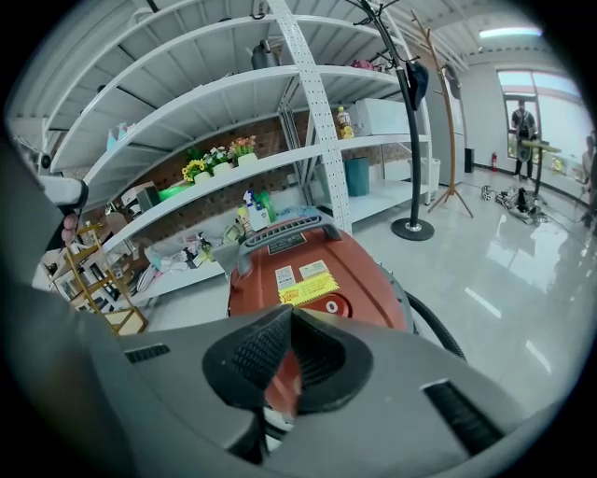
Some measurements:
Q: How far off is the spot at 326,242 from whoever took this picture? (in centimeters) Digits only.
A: 19.8
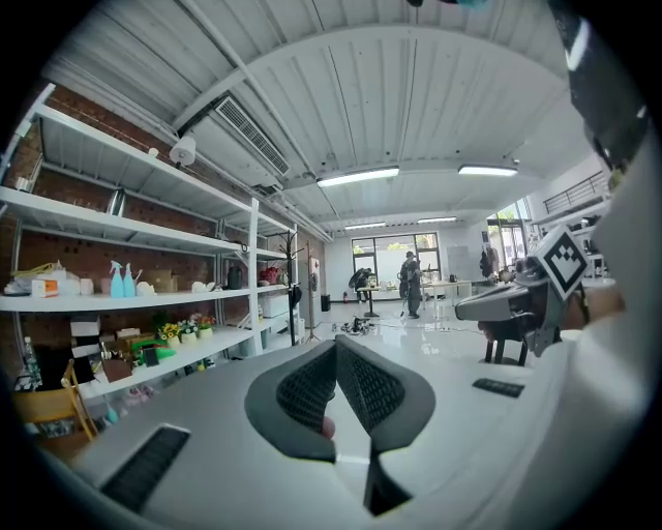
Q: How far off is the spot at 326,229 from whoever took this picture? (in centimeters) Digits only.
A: 547.5
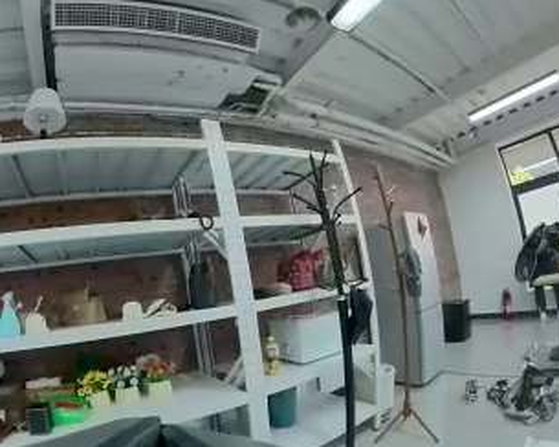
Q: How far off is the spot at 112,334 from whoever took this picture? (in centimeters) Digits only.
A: 85.8
